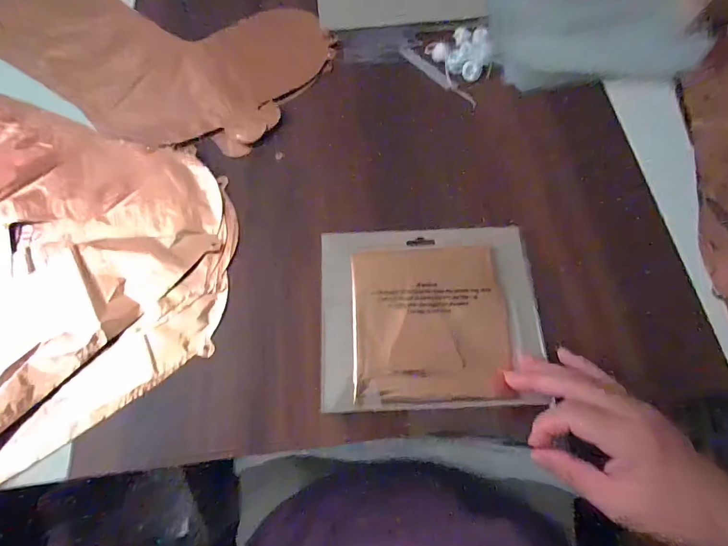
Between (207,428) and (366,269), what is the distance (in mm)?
192

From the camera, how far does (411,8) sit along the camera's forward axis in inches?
17.80

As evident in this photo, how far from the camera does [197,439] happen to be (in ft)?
0.97

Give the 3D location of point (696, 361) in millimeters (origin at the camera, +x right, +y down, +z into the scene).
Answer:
(315, 83, 342)

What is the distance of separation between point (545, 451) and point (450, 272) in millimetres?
159

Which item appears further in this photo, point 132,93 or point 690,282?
point 132,93

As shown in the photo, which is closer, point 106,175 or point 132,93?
point 106,175

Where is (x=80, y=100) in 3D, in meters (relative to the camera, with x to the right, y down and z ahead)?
(-0.328, -0.200, 0.419)

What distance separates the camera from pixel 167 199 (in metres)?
0.37

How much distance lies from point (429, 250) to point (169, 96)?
346 millimetres

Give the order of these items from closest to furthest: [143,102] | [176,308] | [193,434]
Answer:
[193,434], [176,308], [143,102]

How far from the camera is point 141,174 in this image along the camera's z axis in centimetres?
37.7

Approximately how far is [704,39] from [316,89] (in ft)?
1.49

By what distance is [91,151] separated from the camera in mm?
386

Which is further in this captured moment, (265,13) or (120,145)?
(265,13)

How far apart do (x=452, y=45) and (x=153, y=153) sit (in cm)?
36.4

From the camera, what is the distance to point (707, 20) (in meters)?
0.41

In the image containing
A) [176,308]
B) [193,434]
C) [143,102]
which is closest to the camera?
[193,434]

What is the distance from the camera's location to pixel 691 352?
1.136ft

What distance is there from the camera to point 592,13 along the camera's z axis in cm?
44.4

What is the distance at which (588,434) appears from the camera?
0.24m

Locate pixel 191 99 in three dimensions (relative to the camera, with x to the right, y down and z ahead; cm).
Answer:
(-19.7, -19.8, 41.3)

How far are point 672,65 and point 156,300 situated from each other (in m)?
0.63
